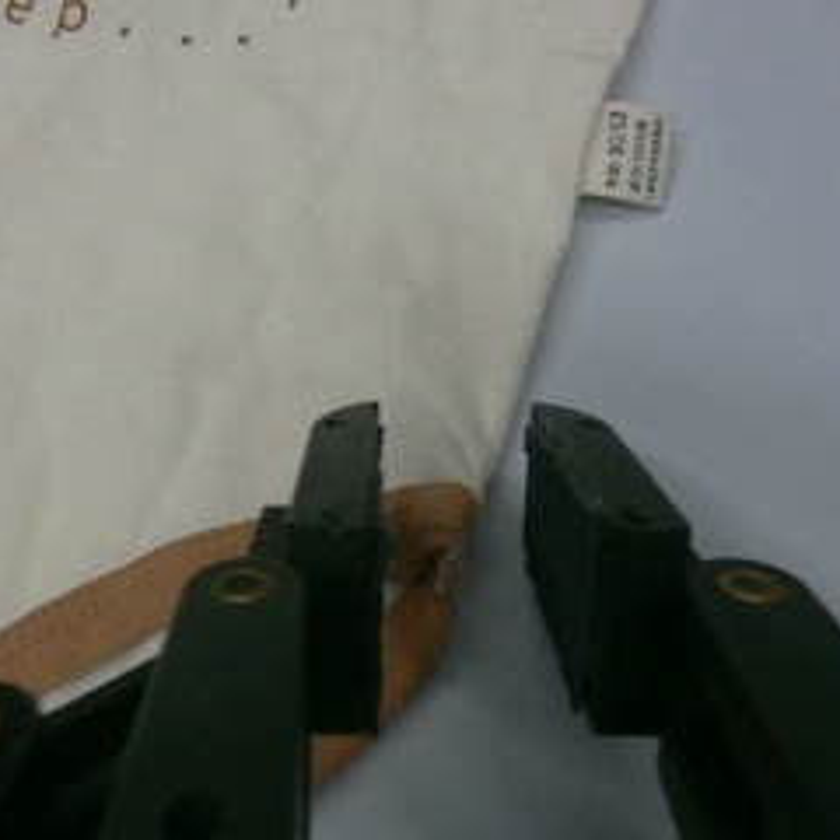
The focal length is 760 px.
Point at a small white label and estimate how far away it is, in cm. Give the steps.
Location: (624, 155)
Opposite edges: (589, 144), (671, 162)
Apparent span = sqrt((671 - 589)^2 + (162 - 144)^2) = 84 px
Physical span ≈ 1.5 cm
Depth = focal length * physical span / apparent span = 760 * 1.5 / 84 = 13.6 cm
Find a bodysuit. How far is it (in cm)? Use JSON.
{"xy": [85, 316], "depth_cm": 14.3}
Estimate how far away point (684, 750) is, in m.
0.07
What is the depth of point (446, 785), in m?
0.10
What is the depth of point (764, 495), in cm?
10.9
